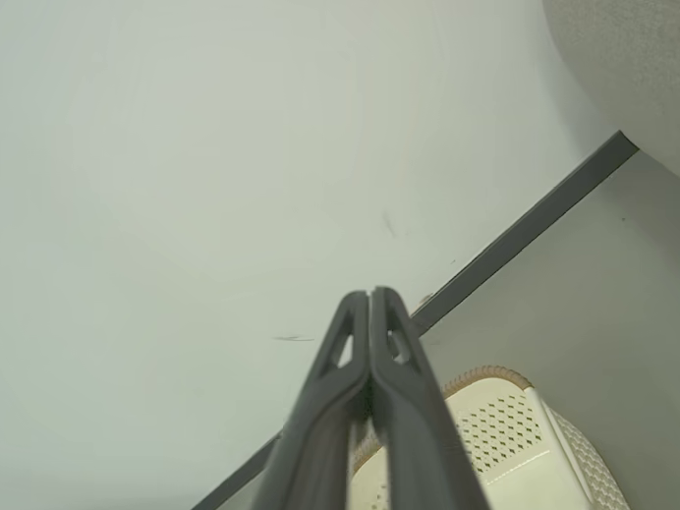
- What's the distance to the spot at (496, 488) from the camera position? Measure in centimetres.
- about 53 cm
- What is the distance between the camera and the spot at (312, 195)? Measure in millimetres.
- about 609 mm
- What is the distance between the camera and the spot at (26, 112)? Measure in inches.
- about 20 in
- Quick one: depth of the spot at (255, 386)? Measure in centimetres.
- about 83 cm
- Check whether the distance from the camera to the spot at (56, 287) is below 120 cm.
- yep
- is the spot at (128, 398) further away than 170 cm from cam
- nope
